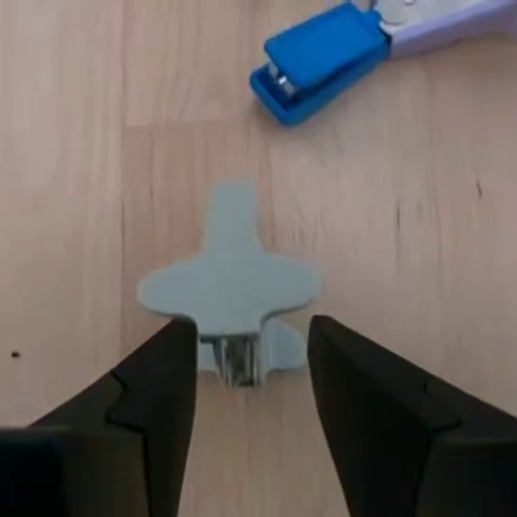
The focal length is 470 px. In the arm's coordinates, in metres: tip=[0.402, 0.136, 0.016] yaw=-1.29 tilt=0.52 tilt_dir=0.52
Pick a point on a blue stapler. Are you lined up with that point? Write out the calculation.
Blue stapler: pixel (320, 62)
Where the gripper would land: (260, 337)
Offset right in the image ≈ 0.016 m
Offset up in the image ≈ 0.070 m
Image right, in the arm's axes = (cos(yaw), sin(yaw)) = (cos(-1.29), sin(-1.29)) = (0.277, -0.961)
Image up, in the arm's axes = (-sin(yaw), cos(yaw)) = (0.961, 0.277)
Move = offset right * image right + offset up * image up = 0.016 * (0.277, -0.961) + 0.070 * (0.961, 0.277) = (0.072, 0.004) m
New position = tip + move = (0.402, 0.136) + (0.072, 0.004) = (0.474, 0.140) m
Distance to move = sqrt(0.072^2 + 0.004^2) = 0.072 m
Lined up (within 0.02 m)? 0.072 >= 0.02, so no
